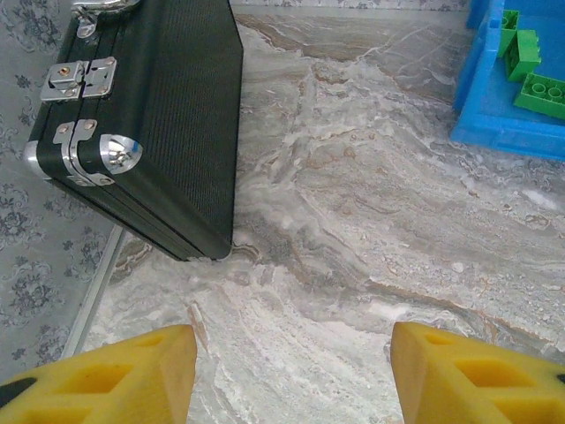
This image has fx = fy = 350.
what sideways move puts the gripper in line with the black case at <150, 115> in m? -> left: 0.083 metres
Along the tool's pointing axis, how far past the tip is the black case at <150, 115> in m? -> around 0.137 metres
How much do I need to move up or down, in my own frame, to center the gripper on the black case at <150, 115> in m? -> up: 0.036 metres
